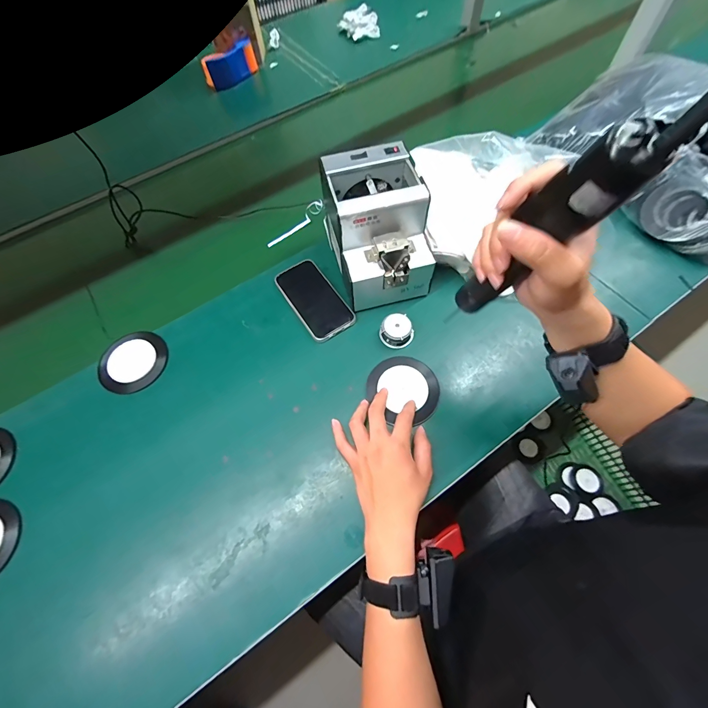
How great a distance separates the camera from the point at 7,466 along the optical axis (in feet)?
1.49

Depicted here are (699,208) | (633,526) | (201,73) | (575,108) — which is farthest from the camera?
(201,73)

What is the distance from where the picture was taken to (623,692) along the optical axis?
18.1cm

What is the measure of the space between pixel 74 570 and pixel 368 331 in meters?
0.47

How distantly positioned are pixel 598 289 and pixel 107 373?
0.77 metres

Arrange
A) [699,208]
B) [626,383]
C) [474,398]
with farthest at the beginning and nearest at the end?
[699,208] → [474,398] → [626,383]

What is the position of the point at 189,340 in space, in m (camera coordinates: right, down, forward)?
(-0.258, -0.022, 0.522)

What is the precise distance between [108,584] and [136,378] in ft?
0.85

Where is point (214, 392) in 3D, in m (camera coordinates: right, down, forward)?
(-0.205, 0.056, 0.488)

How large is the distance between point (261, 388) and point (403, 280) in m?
0.26

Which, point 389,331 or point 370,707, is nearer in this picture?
point 370,707

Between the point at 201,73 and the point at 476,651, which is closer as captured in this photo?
the point at 476,651

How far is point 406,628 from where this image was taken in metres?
0.33

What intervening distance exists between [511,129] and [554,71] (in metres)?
0.14

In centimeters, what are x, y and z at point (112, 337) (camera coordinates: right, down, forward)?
(-40.0, -2.8, 55.0)

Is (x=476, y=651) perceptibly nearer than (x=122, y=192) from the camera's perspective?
Yes

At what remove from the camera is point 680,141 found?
168 millimetres

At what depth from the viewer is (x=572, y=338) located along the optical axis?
0.31 metres

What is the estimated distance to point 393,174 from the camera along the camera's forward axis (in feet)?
1.59

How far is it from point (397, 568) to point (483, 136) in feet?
2.02

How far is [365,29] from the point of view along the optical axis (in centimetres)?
91.5

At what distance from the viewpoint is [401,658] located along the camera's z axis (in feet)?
1.03

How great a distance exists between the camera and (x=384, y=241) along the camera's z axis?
0.46 metres
